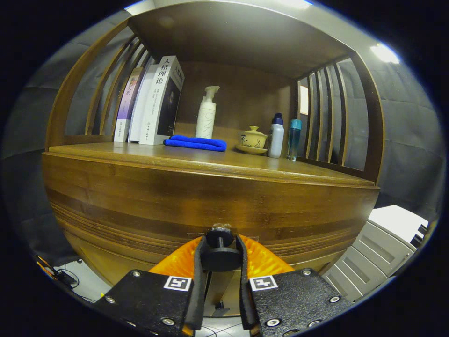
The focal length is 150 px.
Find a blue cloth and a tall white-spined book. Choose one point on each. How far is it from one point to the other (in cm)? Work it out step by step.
Blue cloth: pixel (180, 141), depth ≈ 32.7 cm
Tall white-spined book: pixel (161, 104), depth ≈ 28.9 cm
Difference across the image ≈ 10.1 cm
Depth difference = 32.7 - 28.9 = 3.8 cm
Total distance = √(difference across the image² + depth difference²) = √(10.1² + 3.8²) = 10.8 cm
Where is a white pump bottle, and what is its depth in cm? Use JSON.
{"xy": [205, 125], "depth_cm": 36.5}
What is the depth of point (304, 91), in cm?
41.7
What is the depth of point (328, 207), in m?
0.144
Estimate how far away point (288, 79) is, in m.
0.440
